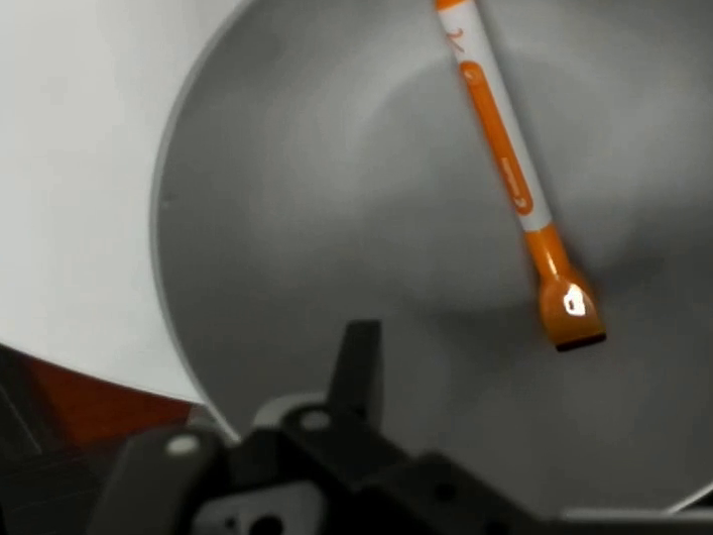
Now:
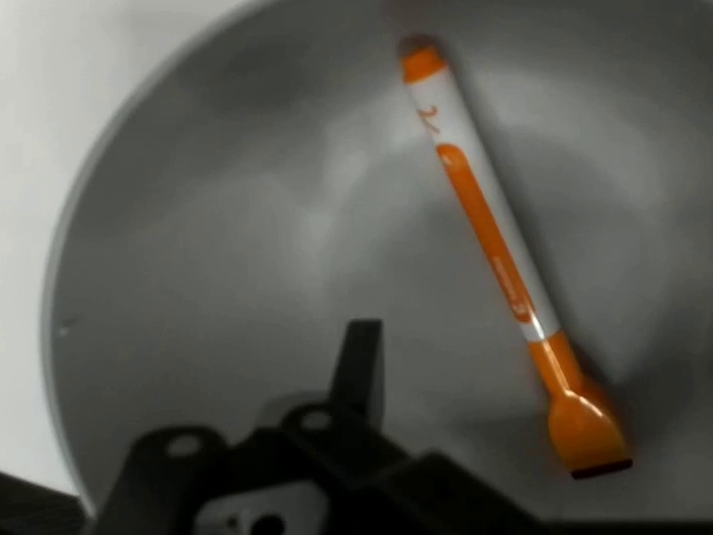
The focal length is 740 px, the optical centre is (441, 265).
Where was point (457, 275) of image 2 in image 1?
[471, 175]
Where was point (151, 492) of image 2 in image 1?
on the gripper
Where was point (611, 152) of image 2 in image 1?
[597, 72]
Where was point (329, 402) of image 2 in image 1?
on the gripper
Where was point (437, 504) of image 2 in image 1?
on the gripper
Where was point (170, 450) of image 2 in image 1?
on the gripper
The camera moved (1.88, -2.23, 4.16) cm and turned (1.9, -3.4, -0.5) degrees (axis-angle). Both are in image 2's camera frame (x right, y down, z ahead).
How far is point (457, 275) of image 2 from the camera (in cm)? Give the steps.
Match in image 1: (471, 175)
Lens distortion: small
Without the rotation = (471, 175) rotated by (-1.9, 3.4, 0.5) degrees = (516, 200)
Shift in y = 200 - 275 = -75 px
Pixels from centre = 200 - 265 = -65 px
Depth = (focal length * move down - pixels from centre * move ahead) / shift = (740 * (-2.23) - (-65) * 4.16) / (-75) = (-1650.2 - (-270.4)) / (-75) = -1379.8 / (-75) = 18.4 cm
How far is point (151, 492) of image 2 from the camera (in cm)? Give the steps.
Match in image 1: it moves with the camera, so can't triangulate
Depth by eye ~ 9.7 cm
